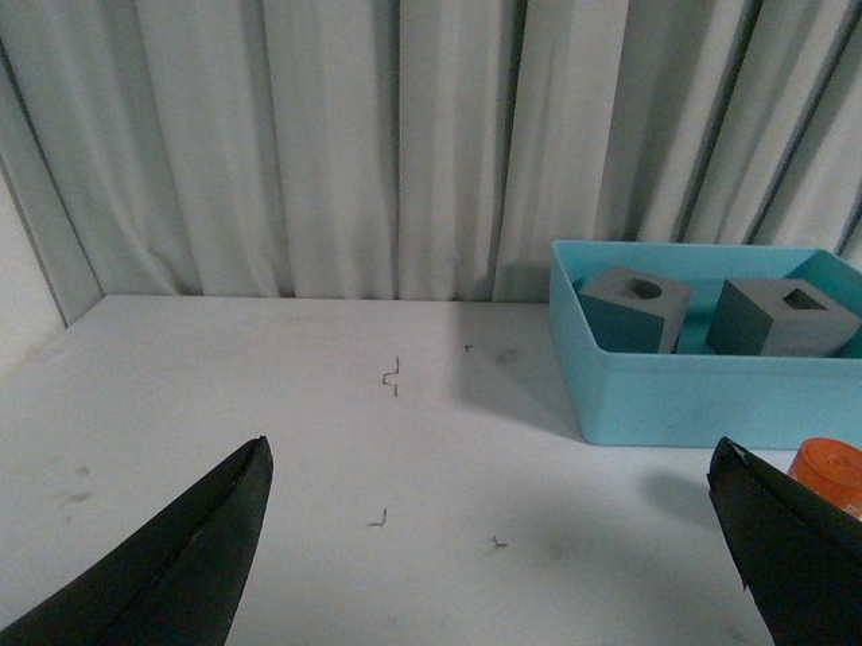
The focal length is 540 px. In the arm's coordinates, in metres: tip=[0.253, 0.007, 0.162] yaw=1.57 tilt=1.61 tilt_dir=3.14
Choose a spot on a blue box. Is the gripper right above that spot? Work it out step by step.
Blue box: at (744, 411)
Spot straight below the gripper: below the picture
Gap right in the picture ~ 0.261 m
Gap up in the picture ~ 0.280 m
Picture right, in the arm's axes = (cos(yaw), sin(yaw)) = (cos(1.57), sin(1.57)) = (0.001, 1.000)
Picture up, in the arm's axes = (-sin(yaw), cos(yaw)) = (-1.000, 0.001)
Move = gap right * picture right + gap up * picture up = 0.261 * (0.001, 1.000) + 0.280 * (-1.000, 0.001) = (-0.280, 0.261) m
New position = tip + move = (0.253, 0.007) + (-0.280, 0.261) = (-0.027, 0.268) m
Length of the move = sqrt((-0.280)**2 + 0.261**2) = 0.383 m
Lined up (within 0.02 m)? 0.383 >= 0.02, so no
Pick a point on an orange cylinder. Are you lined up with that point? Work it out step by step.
Orange cylinder: at (827, 464)
Spot straight below the gripper: below the picture
Gap right in the picture ~ 0.261 m
Gap up in the picture ~ 0.188 m
Picture right, in the arm's axes = (cos(yaw), sin(yaw)) = (cos(1.57), sin(1.57)) = (0.001, 1.000)
Picture up, in the arm's axes = (-sin(yaw), cos(yaw)) = (-1.000, 0.001)
Move = gap right * picture right + gap up * picture up = 0.261 * (0.001, 1.000) + 0.188 * (-1.000, 0.001) = (-0.188, 0.261) m
New position = tip + move = (0.253, 0.007) + (-0.188, 0.261) = (0.065, 0.268) m
Length of the move = sqrt((-0.188)**2 + 0.261**2) = 0.322 m
Lined up (within 0.02 m)? 0.322 >= 0.02, so no
